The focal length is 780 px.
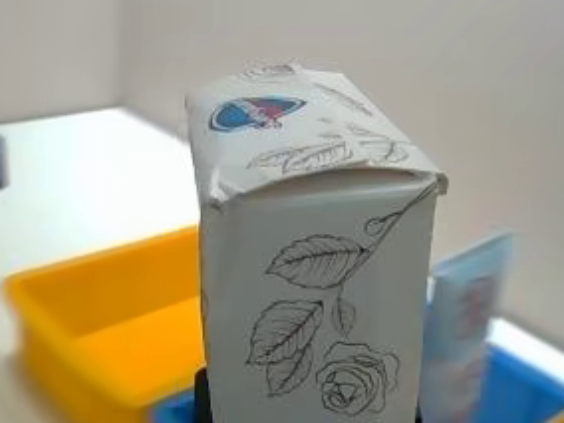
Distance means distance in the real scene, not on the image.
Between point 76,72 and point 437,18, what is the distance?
0.59m

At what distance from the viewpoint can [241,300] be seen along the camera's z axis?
0.12 metres

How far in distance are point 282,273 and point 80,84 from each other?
1062mm

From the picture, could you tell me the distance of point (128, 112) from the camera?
1143 mm

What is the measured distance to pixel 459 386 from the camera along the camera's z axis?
45.0cm

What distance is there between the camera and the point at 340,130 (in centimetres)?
13.1

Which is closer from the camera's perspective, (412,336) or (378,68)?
(412,336)

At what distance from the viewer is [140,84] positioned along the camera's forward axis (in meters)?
1.10

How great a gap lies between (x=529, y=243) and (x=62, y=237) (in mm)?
464

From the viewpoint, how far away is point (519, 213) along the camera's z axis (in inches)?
27.36

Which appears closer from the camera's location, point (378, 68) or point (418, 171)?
point (418, 171)

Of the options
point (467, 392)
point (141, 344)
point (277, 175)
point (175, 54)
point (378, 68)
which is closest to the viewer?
point (277, 175)

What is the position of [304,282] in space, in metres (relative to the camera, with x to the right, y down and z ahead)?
(0.003, 0.011, 0.119)

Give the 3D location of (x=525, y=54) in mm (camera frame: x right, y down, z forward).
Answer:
(195, -124, 647)

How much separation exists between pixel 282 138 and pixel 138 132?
0.97 metres

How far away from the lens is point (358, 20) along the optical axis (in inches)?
30.52

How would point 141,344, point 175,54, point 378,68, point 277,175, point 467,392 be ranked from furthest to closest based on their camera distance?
point 175,54, point 378,68, point 141,344, point 467,392, point 277,175

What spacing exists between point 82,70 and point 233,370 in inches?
41.56

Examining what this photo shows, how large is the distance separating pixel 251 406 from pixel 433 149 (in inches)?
25.50

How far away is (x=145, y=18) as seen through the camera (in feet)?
3.45

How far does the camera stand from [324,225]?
11.7 centimetres

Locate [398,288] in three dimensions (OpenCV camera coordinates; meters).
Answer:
(0.018, 0.012, 0.122)

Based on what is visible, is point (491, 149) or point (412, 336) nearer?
point (412, 336)
